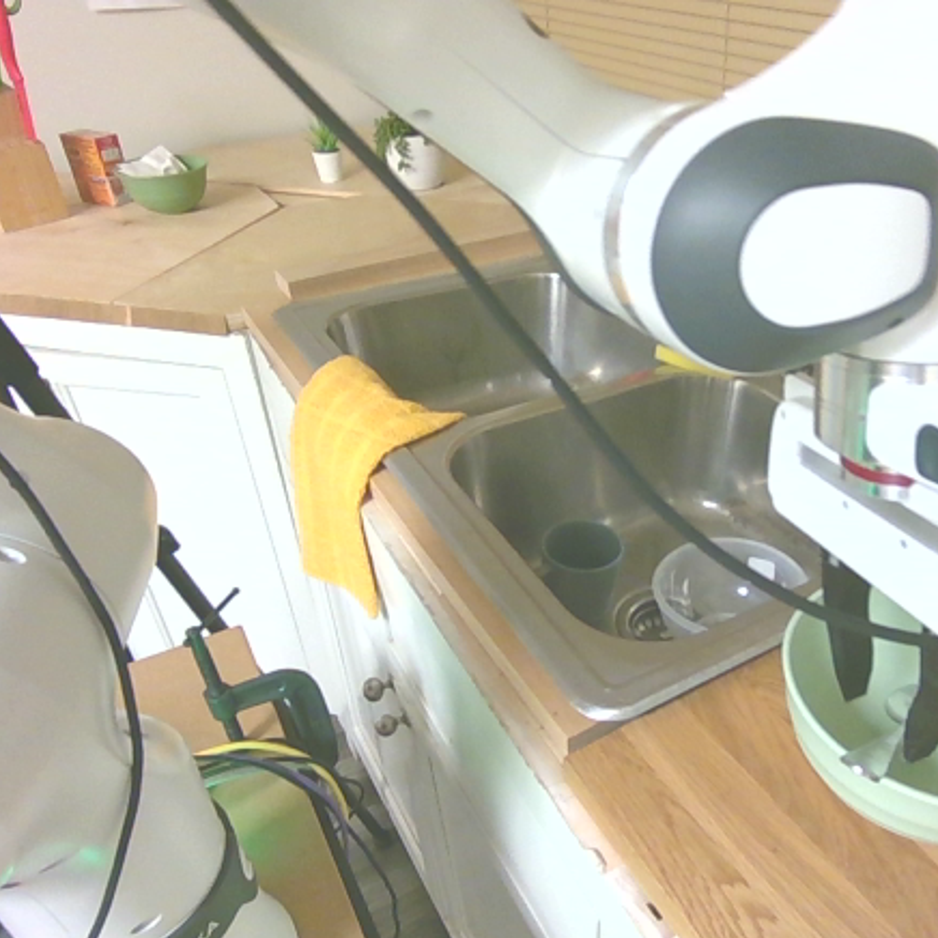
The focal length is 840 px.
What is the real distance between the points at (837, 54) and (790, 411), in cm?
19.8
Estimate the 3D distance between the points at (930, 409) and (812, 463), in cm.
12.1
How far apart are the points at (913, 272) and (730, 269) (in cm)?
6.7
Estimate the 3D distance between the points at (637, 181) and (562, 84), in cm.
7.7
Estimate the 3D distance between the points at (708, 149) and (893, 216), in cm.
6.5
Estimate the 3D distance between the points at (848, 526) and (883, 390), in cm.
10.1
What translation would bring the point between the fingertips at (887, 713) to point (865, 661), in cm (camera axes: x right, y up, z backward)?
-0.5, 2.5, -2.2
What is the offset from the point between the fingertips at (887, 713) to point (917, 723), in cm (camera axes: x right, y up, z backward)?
-0.1, 0.5, 4.5
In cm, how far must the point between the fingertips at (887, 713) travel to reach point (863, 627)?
4.9
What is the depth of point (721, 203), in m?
0.270
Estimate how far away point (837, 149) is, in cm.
26.8
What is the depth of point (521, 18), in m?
0.334
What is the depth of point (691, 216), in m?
0.274
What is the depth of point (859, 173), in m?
0.267
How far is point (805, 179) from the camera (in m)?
0.265
